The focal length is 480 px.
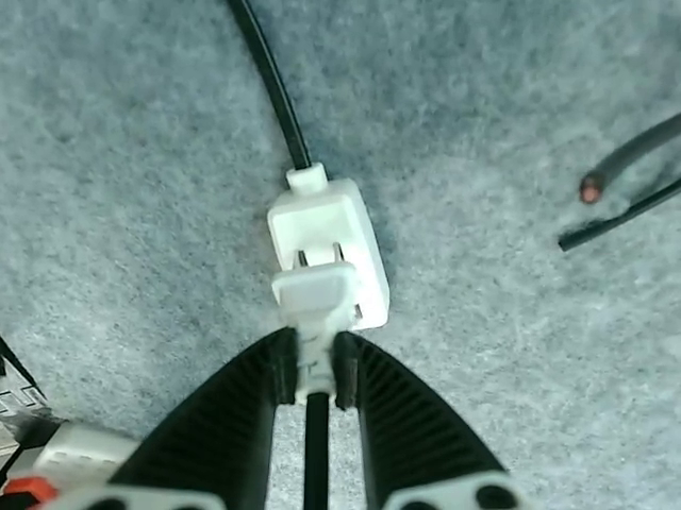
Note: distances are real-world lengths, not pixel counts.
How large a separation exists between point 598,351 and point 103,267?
187mm

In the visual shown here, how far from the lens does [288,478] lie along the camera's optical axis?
0.23 metres

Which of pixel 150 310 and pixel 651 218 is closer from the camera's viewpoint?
pixel 651 218

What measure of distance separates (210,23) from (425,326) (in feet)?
0.40

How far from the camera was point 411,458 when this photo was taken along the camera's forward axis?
88 mm

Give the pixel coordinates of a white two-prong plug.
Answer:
(314, 296)

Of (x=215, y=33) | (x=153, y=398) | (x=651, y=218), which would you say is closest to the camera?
(x=215, y=33)

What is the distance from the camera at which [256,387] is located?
4.11 inches

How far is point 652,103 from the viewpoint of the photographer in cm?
13.4

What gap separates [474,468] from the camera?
8.4 cm

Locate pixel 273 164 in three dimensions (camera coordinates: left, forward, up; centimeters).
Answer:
(2.5, 15.1, 2.9)

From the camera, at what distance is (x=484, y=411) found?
203 mm

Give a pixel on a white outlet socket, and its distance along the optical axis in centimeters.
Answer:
(325, 237), 14.9 centimeters

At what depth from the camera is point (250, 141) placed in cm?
14.8

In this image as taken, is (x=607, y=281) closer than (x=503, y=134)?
No

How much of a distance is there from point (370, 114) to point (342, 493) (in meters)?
0.19

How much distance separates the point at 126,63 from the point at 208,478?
0.12m

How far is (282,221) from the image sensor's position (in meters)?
0.15

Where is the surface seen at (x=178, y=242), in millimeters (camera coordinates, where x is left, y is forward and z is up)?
(62, 169, 5)
